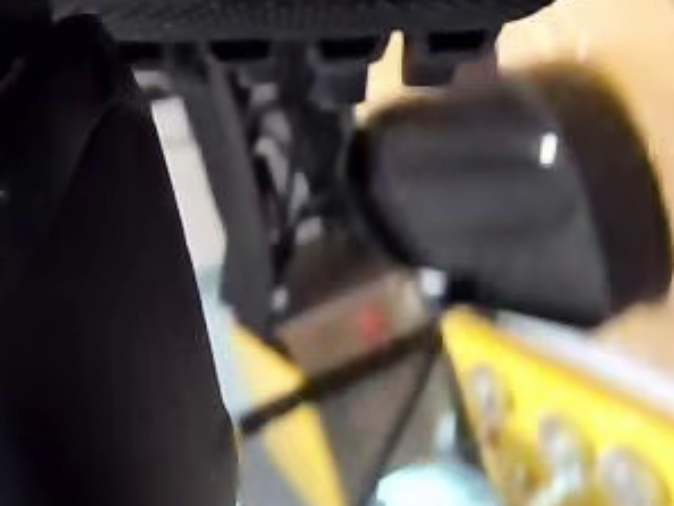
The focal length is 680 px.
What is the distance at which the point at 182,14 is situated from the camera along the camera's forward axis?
7.3cm

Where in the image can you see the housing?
(507, 191)

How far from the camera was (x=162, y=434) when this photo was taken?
0.082 meters

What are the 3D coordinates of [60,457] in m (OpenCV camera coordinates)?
(-0.027, 0.020, 0.067)

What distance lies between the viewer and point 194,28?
7.6 centimetres

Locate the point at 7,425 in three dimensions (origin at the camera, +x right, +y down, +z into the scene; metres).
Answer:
(-0.030, 0.016, 0.061)

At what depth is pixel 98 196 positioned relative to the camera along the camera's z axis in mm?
68

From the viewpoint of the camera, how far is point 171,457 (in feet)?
0.274

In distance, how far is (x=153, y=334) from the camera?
0.080 meters

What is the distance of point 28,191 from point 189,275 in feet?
0.110

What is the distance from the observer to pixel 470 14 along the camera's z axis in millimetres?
75

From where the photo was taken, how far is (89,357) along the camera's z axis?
2.69 inches
